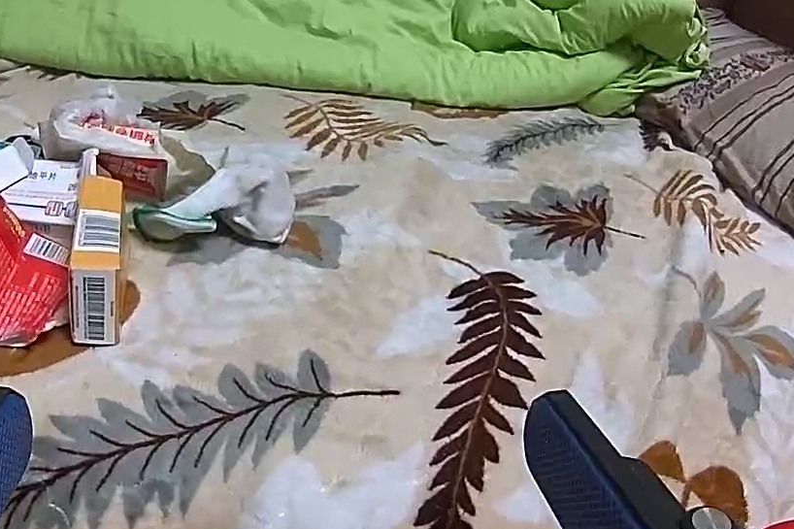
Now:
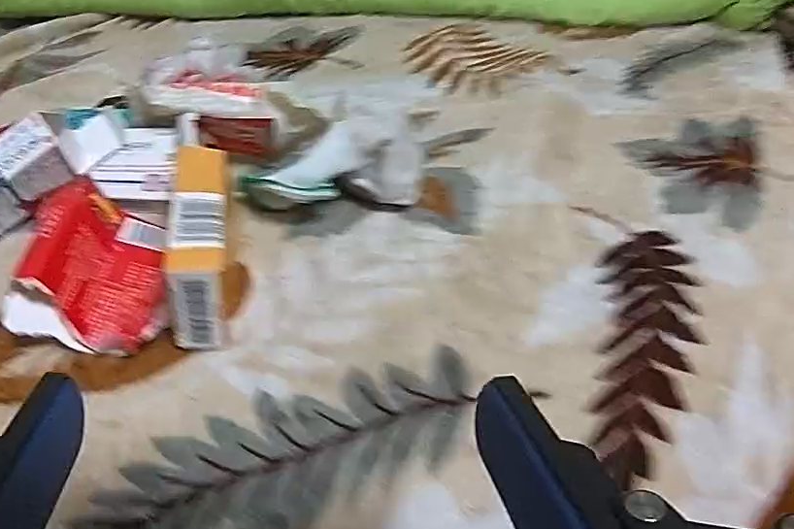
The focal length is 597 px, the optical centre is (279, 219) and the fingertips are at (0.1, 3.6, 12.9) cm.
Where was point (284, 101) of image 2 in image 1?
[177, 147]
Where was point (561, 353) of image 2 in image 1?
[411, 361]
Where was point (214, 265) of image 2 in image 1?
[113, 266]
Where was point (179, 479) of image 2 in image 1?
[73, 450]
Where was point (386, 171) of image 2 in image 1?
[263, 211]
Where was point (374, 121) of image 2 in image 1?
[256, 168]
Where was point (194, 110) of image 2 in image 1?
[98, 146]
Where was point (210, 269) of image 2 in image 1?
[110, 269]
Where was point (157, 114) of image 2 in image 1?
[64, 148]
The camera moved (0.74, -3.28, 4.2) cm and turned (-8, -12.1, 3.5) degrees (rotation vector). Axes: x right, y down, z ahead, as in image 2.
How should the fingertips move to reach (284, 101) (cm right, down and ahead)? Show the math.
In image 1: (177, 147)
Lens distortion: small
Without the rotation = (177, 147) rotated by (8, 12.1, -3.5) degrees = (296, 64)
Disparity in y = 64 − 101 = -37 px
Pixels from centre = 64 − 219 = -155 px
Depth = (focal length × move down − pixels from centre × move ahead) / disparity = (597 × (-3.28) − (-155) × 4.2) / (-37) = (-1958.16 − (-651)) / (-37) = -1307.16 / (-37) = 35.3 cm
Right of the camera = (x − centre x) × depth / focal length = (284 − 279) × 35.3 / 597 = 0.3 cm
Down from the camera = (y − centre y) × depth / focal length = (101 − 219) × 35.3 / 597 = -7.0 cm
From the fingertips = (right, down, depth) − fingertips = (0.3, -7.0, 35.3) − (0.1, 3.6, 12.9) = (0.2, -10.6, 22.4) cm
Between the fingers? no
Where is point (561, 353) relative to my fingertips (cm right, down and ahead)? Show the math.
In image 1: (411, 361)
Lens distortion: too large to triangulate
Depth ≈ 23.9 cm
Right of the camera ≈ 12.5 cm
Down from the camera ≈ 5.9 cm
From the fingertips = (right, down, depth) − fingertips = (12.5, 5.9, 23.9) − (0.1, 3.6, 12.9) = (12.4, 2.3, 11.0) cm
Between the fingers? no
